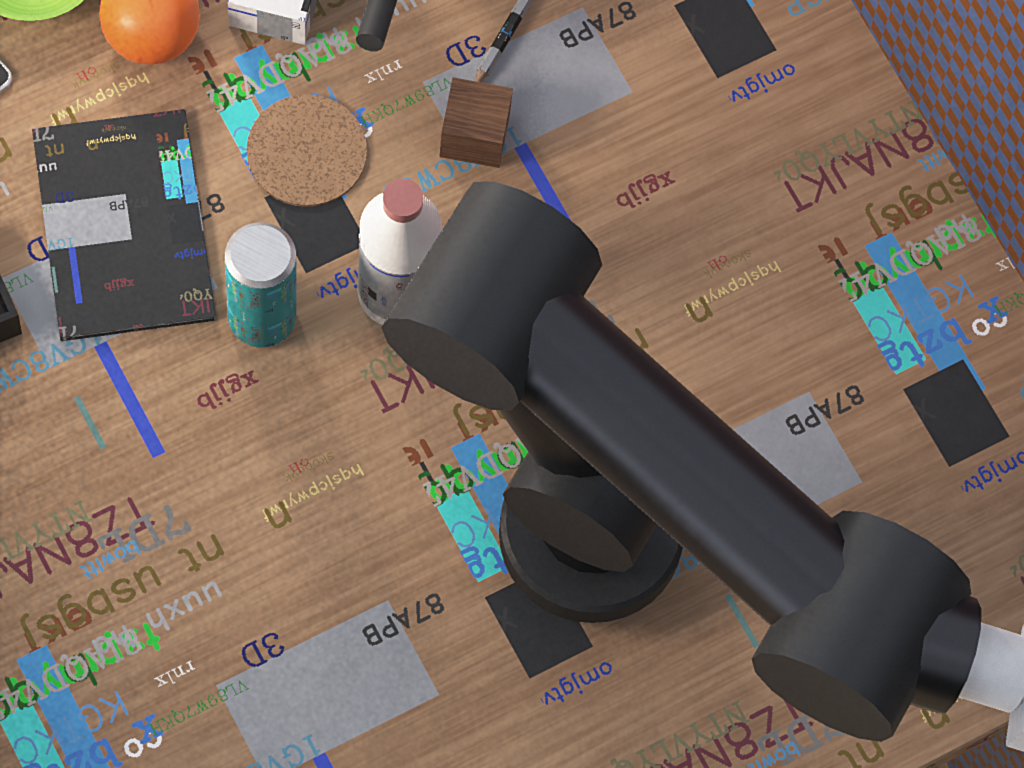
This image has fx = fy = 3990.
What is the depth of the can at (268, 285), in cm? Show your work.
Actual size ≈ 5.2 cm
Endpoints: (226, 285), (295, 285)
Apparent size = 295 - 226 = 69 px
Distance from the camera = focal length · actual size / apparent size = 3990 · 5.2 / 69 = 300.7 cm
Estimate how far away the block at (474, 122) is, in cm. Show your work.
Actual size ≈ 6.3 cm
Endpoints: (468, 161), (482, 83)
Apparent size = √((482 - 468)² + (161 - 83)²) = 79 px
Distance from the camera = focal length · actual size / apparent size = 3990 · 6.3 / 79 = 318.2 cm
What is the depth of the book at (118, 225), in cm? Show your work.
Actual size ≈ 12.1 cm
Endpoints: (46, 235), (200, 214)
Apparent size = √((200 - 46)² + (235 - 214)²) = 155 px
Distance from the camera = focal length · actual size / apparent size = 3990 · 12.1 / 155 = 311.5 cm
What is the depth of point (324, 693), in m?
2.999
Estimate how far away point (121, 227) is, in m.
3.109
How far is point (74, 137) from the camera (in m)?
3.134
